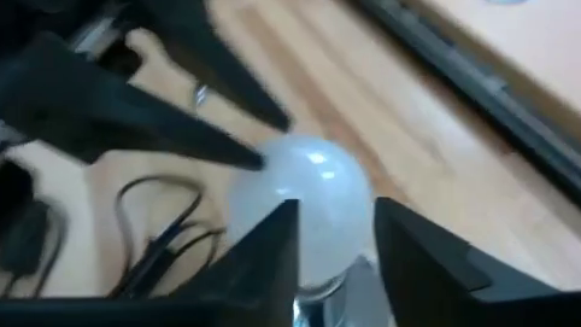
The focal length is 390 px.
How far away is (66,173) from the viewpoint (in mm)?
346

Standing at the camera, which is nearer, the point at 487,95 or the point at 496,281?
the point at 496,281

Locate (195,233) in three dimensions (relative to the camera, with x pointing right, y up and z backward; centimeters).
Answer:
(-7.0, -5.2, -30.0)

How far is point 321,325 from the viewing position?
239 millimetres

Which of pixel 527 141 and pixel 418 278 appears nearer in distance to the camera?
pixel 418 278

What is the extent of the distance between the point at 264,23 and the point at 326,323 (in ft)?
1.15

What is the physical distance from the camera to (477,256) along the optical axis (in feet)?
0.23

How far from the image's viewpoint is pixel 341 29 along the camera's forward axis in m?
0.45

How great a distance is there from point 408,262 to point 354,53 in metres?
0.37

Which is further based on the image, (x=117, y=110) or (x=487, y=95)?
(x=487, y=95)

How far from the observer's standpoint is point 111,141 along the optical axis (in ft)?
0.49

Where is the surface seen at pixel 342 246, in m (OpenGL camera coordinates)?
(0.018, -0.028, -0.133)

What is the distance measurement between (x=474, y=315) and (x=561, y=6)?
1.691ft

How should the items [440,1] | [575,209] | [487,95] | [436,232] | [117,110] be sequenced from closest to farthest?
[436,232] < [117,110] < [575,209] < [487,95] < [440,1]

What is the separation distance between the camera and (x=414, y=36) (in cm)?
40.5

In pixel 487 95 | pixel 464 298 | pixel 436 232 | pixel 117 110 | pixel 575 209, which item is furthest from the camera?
pixel 487 95

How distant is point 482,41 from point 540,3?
0.11 metres

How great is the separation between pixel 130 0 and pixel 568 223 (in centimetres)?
31.3

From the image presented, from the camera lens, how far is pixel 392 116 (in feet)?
1.17

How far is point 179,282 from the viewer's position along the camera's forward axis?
27.7 centimetres

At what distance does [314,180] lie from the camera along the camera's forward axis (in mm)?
130

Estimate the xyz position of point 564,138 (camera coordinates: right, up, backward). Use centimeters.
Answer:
(24.7, 2.3, -33.7)
